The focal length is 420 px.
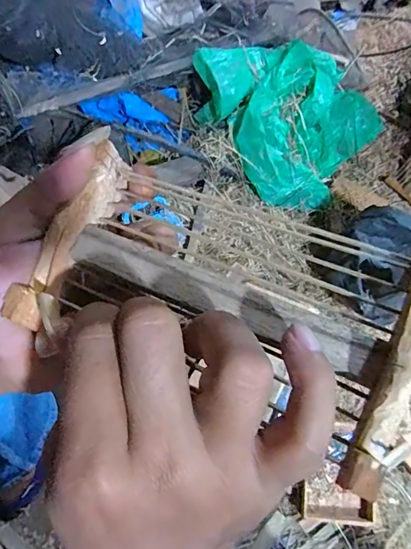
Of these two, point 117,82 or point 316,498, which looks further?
point 117,82

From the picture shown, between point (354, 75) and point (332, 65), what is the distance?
4.75 inches

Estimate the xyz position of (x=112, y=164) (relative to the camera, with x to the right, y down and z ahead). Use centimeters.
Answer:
(-4.6, -5.4, 20.8)

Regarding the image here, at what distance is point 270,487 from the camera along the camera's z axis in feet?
0.48

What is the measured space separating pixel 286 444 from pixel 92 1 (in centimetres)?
101.0

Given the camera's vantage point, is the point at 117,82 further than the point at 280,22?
No

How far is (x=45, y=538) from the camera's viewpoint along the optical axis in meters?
0.70

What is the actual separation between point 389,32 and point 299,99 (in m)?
0.49

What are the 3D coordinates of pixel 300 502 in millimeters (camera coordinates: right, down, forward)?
(157, 382, 704)

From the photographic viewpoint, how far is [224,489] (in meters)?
0.14

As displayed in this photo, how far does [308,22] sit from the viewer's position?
117.3 centimetres

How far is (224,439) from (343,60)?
1.08m

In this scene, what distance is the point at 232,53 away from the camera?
84.3 cm

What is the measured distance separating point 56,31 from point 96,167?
0.73 m

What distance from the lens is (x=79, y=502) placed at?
0.13 metres

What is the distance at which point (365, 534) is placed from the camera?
2.310 ft

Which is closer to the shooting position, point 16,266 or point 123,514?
point 123,514

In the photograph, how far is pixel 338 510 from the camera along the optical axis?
694 millimetres

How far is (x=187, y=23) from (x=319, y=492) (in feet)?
3.62

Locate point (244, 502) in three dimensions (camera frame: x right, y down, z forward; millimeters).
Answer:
(13, 80, 146)

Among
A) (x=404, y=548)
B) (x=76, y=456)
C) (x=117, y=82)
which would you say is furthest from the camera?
(x=117, y=82)

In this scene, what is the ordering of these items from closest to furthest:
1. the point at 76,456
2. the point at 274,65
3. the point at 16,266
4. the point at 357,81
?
the point at 76,456 < the point at 16,266 < the point at 274,65 < the point at 357,81

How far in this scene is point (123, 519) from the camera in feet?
0.44
